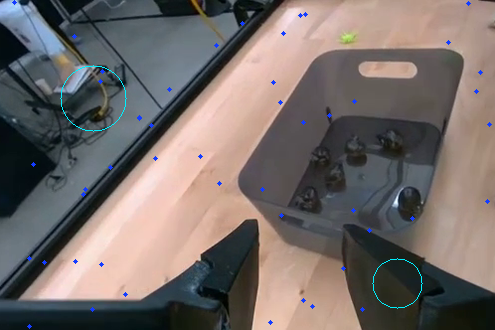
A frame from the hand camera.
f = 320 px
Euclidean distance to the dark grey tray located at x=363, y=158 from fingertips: 24.9 cm
